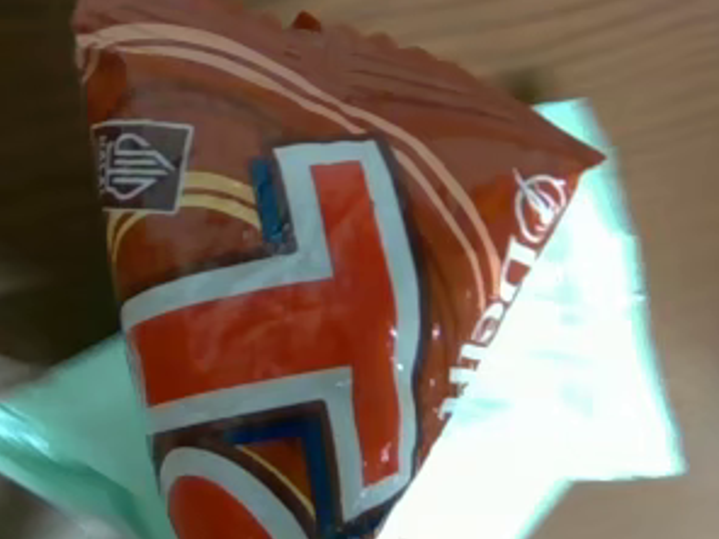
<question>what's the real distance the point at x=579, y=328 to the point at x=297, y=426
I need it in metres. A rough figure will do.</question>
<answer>~0.15 m</answer>
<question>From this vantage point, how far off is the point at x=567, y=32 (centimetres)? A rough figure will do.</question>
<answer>~18 cm</answer>
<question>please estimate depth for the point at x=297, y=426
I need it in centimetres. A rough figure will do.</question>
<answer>~7 cm</answer>
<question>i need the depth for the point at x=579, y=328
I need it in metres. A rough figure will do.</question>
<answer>~0.20 m</answer>
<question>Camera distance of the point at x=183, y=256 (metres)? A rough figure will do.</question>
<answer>~0.07 m</answer>
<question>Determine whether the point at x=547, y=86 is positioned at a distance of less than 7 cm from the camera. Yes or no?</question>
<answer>No</answer>
